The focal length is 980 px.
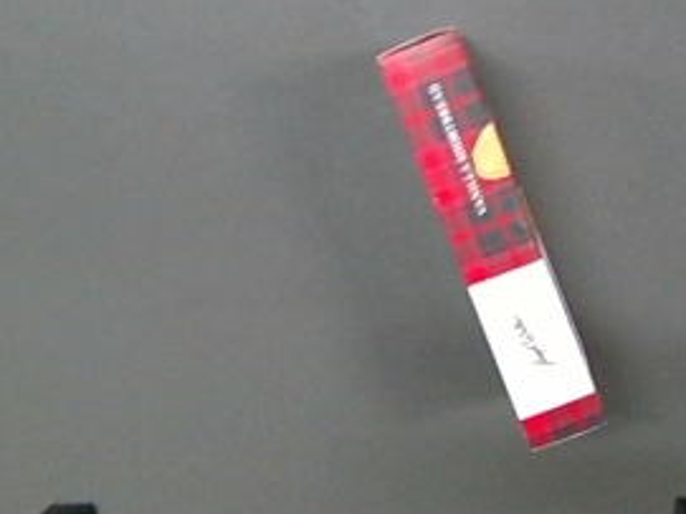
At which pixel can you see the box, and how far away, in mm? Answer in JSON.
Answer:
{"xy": [489, 234], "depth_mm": 482}

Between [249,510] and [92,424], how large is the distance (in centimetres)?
11.1

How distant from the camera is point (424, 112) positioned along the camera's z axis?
476mm

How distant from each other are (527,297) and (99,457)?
307 mm

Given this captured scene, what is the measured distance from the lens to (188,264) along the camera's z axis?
614mm

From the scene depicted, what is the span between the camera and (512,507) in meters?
0.612

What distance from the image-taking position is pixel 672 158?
0.561m

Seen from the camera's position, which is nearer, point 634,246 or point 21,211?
point 634,246

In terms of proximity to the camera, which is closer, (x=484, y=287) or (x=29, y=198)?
(x=484, y=287)

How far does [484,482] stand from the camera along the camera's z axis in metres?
0.612

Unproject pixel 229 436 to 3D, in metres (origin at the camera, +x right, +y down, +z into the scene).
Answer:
(-0.069, 0.110, 0.629)

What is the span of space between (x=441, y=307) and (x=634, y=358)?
0.396 feet

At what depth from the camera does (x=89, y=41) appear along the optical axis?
59.8cm

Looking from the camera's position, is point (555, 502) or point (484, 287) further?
point (555, 502)

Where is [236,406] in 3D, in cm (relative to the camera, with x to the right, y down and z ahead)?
(-6.4, 9.1, 62.5)

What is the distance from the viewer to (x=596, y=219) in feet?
1.883

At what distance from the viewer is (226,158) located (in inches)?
23.57

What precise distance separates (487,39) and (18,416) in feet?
1.222
